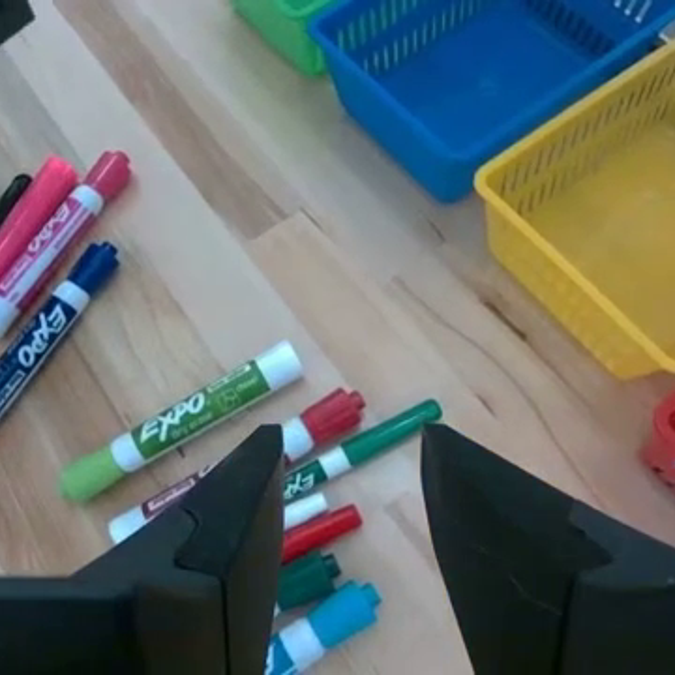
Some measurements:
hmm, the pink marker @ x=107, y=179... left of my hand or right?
left
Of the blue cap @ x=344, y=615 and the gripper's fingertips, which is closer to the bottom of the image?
the blue cap @ x=344, y=615
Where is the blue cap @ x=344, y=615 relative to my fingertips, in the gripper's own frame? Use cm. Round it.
right by 1, down by 13, forward by 9
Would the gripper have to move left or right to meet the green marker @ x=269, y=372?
left
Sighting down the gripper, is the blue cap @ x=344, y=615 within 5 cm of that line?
no
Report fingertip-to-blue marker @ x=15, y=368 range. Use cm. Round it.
23
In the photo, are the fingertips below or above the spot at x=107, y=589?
above
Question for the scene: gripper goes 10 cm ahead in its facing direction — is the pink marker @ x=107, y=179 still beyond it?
yes
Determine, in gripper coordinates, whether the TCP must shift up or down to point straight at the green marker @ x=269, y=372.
down
